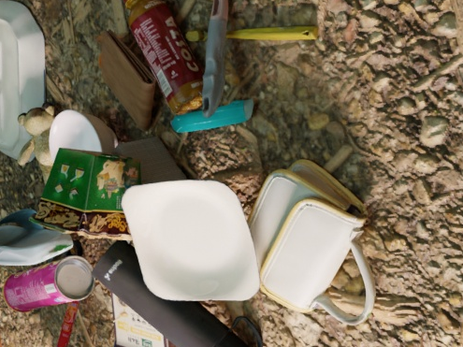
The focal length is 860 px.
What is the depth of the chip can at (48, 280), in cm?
138.8
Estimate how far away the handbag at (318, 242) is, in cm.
99.9
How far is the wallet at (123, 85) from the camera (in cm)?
117.1
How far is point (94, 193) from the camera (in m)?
1.056
